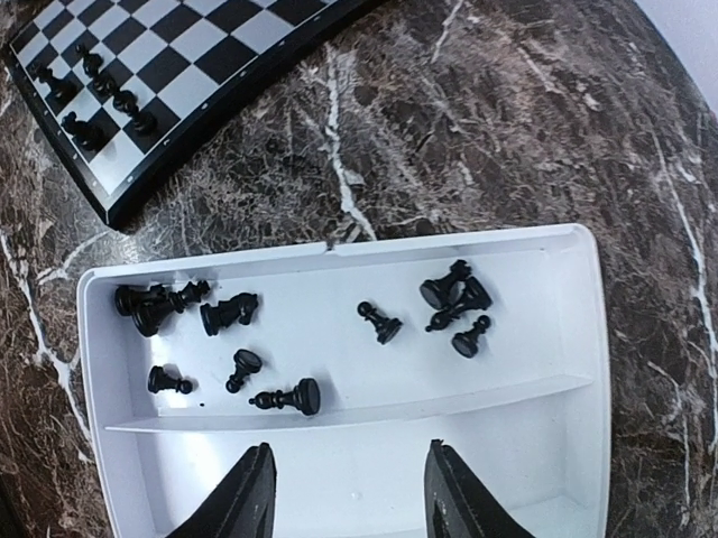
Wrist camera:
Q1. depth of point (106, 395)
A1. ~17 cm

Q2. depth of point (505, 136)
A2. ~23 cm

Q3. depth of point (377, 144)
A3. ~22 cm

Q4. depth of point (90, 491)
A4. ~19 cm

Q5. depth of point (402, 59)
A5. ~23 cm

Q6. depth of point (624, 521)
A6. ~19 cm

